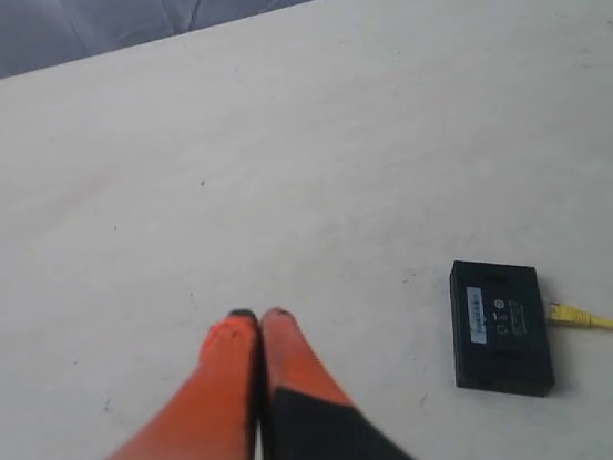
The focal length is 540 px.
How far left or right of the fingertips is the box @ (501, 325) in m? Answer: right: 0.155 m
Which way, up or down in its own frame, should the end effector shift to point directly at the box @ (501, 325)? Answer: down
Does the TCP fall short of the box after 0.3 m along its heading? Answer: no
